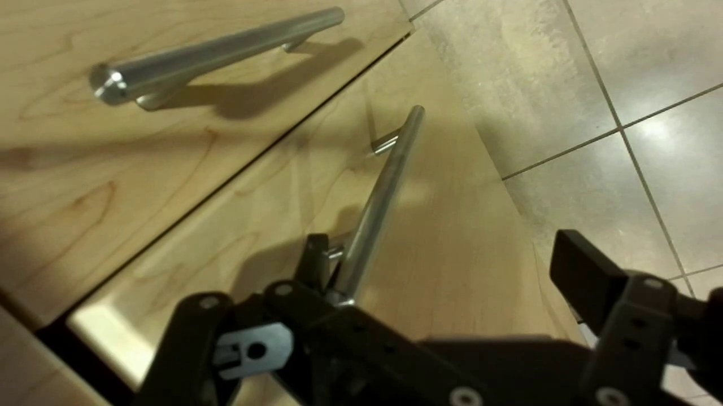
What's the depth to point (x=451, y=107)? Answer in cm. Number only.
62.0
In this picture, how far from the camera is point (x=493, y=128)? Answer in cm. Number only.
77.7
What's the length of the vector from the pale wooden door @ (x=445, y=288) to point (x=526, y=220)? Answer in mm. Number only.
587
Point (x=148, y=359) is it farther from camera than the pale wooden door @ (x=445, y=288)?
No.
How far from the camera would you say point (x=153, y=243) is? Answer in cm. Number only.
13.8
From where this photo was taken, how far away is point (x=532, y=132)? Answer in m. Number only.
0.764
